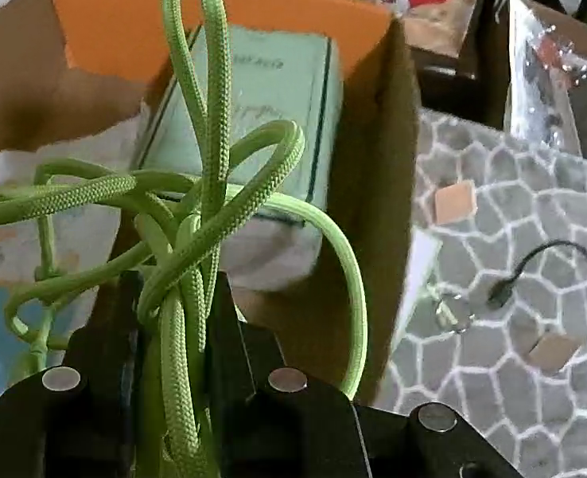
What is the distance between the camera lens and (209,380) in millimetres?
92

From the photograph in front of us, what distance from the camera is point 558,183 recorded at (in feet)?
1.047

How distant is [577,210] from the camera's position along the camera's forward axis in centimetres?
31.1

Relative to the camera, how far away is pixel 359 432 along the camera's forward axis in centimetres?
7.4

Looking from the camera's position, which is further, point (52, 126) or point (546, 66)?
point (546, 66)

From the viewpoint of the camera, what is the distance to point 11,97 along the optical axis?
275 mm

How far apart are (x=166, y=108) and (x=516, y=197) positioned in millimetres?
235

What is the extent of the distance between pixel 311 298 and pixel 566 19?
65.8 centimetres

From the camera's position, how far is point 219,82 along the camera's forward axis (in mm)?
97

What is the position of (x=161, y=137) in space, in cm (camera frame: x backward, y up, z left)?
(-21.8, 4.7, 6.1)

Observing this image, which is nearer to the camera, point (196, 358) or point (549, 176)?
point (196, 358)

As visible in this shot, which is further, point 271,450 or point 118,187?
point 118,187

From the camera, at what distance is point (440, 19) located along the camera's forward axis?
59.4cm

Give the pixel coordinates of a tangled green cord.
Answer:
(189, 217)

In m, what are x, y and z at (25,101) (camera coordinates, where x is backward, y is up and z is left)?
(-0.289, 0.092, 0.182)

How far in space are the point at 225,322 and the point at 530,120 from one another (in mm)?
573

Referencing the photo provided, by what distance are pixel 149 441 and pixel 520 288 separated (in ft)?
0.844

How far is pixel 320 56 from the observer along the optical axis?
0.248 m
